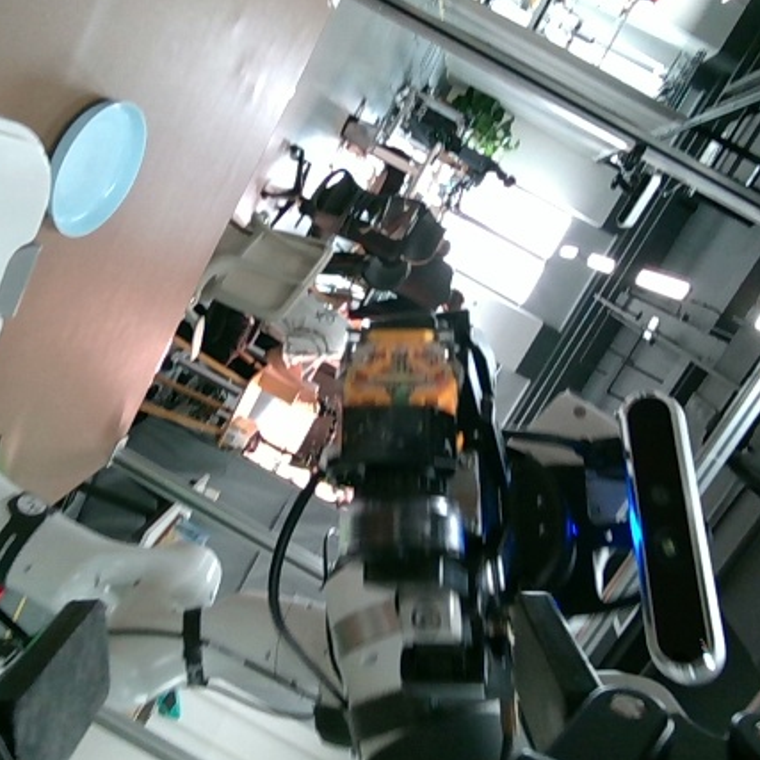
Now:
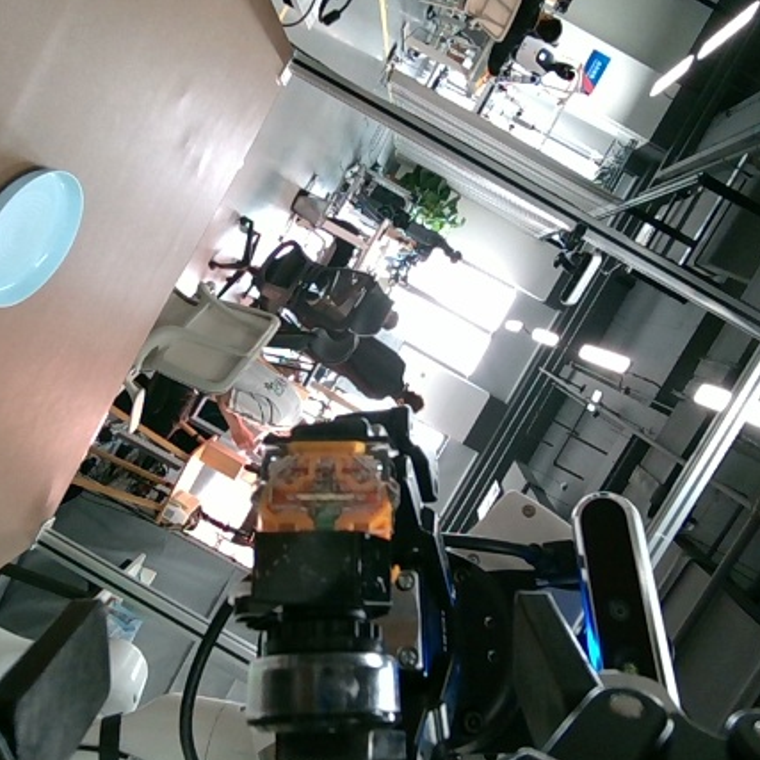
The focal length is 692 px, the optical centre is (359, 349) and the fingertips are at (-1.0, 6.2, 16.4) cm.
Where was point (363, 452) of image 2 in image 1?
[432, 341]
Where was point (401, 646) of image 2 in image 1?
[465, 516]
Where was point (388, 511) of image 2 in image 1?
[454, 390]
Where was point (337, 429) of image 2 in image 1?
[409, 322]
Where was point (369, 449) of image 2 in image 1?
[437, 338]
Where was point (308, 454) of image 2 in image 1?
[385, 342]
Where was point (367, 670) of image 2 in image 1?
[438, 516]
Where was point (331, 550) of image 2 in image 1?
[406, 420]
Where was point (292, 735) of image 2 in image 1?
[377, 562]
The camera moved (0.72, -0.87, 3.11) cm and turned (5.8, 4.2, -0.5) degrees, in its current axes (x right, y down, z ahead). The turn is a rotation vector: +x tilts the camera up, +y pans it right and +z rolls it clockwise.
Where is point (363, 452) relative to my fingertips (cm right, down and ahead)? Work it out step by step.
Match in image 1: (432, 341)
Lens distortion: small
Without the rotation = (432, 341) rotated by (-5.8, -4.2, 0.5) degrees = (381, 412)
Shift in y = 412 - 452 = -40 px
Pixels from centre = 412 - 349 = 63 px
Depth = (focal length × move down - pixels from centre × move ahead) / shift = (692 × (-0.87) - 63 × 3.11) / (-40) = (-602.04 - 195.93) / (-40) = -797.97 / (-40) = 19.9 cm
Right of the camera = (x - centre x) × depth / focal length = (363 - 359) × 19.9 / 692 = 0.1 cm
Down from the camera = (y - centre y) × depth / focal length = (452 - 349) × 19.9 / 692 = 3.0 cm
From the fingertips = (right, down, depth) - fingertips = (0.1, 3.0, 19.9) - (-1.0, 6.2, 16.4) = (1.1, -3.2, 3.5) cm
Would the fingertips close on that exact spot? no
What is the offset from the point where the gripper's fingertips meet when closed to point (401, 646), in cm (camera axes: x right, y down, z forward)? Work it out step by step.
Match in image 1: (465, 516)
Lens distortion: small
Without the rotation = (465, 516) rotated by (-5.8, -4.2, 0.5) degrees = (414, 591)
Shift in y = 591 - 646 = -55 px
Pixels from centre = 591 - 349 = 242 px
Depth = (focal length × move down - pixels from centre × move ahead) / shift = (692 × (-0.87) - 242 × 3.11) / (-55) = (-602.04 - 752.62) / (-55) = -1354.66 / (-55) = 24.6 cm
Right of the camera = (x - centre x) × depth / focal length = (401 - 359) × 24.6 / 692 = 1.5 cm
Down from the camera = (y - centre y) × depth / focal length = (646 - 349) × 24.6 / 692 = 10.6 cm
From the fingertips = (right, down, depth) - fingertips = (1.5, 10.6, 24.6) - (-1.0, 6.2, 16.4) = (2.5, 4.4, 8.2) cm
Would the fingertips close on that exact spot? no
